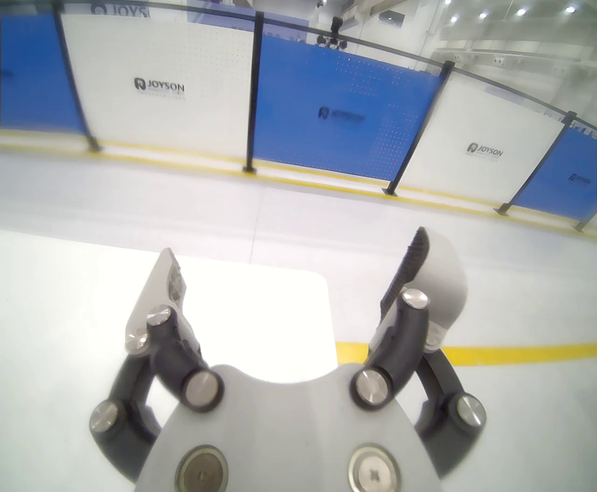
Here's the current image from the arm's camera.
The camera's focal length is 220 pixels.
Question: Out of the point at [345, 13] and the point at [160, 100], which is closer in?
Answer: the point at [345, 13]

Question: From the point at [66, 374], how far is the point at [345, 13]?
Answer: 221 cm

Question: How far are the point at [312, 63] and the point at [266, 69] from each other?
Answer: 34 cm

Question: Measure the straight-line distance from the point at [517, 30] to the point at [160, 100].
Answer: 292 cm

